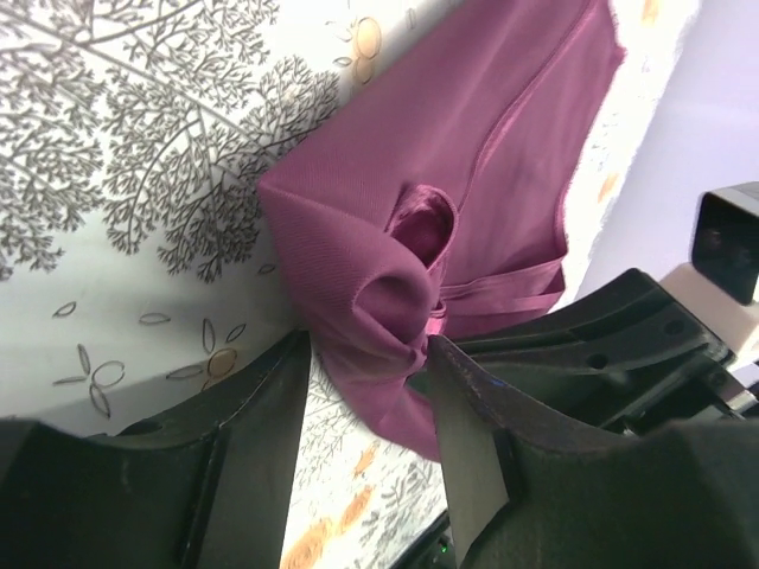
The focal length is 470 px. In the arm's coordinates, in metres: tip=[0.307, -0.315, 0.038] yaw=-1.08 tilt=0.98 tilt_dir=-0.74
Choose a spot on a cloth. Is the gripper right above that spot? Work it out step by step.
Cloth: at (415, 212)
Going straight down, the gripper lands at: (321, 323)
Error right in the picture ~ 0.021 m
Error up in the picture ~ 0.039 m
Picture right, in the arm's axes = (cos(yaw), sin(yaw)) = (cos(-1.08), sin(-1.08)) = (0.471, -0.882)
Picture up, in the arm's axes = (-sin(yaw), cos(yaw)) = (0.882, 0.471)
Move = error right * picture right + error up * picture up = 0.021 * (0.471, -0.882) + 0.039 * (0.882, 0.471) = (0.044, 0.000) m
Goal = tip + move = (0.307, -0.315) + (0.044, 0.000) = (0.351, -0.315) m
Distance to move = sqrt(0.044**2 + 0.000**2) = 0.044 m
Lined up (within 0.02 m)? 0.044 >= 0.02, so no
